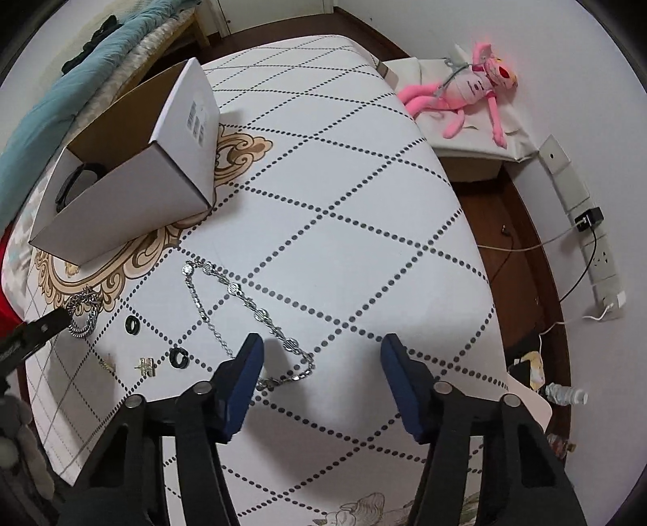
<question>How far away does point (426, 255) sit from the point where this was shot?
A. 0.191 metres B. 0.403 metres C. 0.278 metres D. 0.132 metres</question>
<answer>D.</answer>
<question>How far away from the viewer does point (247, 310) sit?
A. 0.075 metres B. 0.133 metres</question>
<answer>B.</answer>
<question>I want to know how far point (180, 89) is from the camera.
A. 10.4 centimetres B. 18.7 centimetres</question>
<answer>A.</answer>
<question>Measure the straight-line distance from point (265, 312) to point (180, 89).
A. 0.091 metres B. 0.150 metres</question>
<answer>B.</answer>
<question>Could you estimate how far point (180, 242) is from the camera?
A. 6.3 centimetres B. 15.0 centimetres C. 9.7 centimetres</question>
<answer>B.</answer>
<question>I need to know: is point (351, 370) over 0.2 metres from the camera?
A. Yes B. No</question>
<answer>B.</answer>
